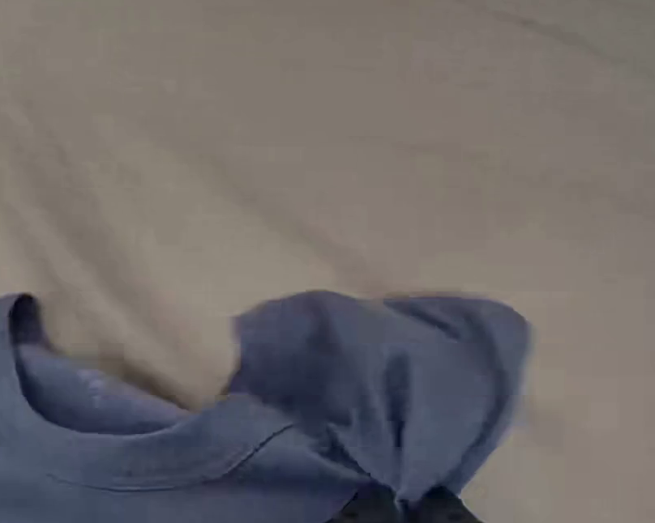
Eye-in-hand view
Can you tell how far the point at (218, 275) is from the camera?
A) 0.466 m
B) 0.324 m
C) 0.226 m
=> C
Which object has the greater depth, the point at (443, 81) or the point at (563, 465)?
A) the point at (563, 465)
B) the point at (443, 81)
=> B
In terms of distance to the camera, which is greater: the point at (159, 277) or the point at (523, 113)?
A) the point at (523, 113)
B) the point at (159, 277)
=> A
how far is the point at (231, 386) from the point at (443, 81) in real life
A) 0.400 m
B) 0.247 m
C) 0.152 m
=> B
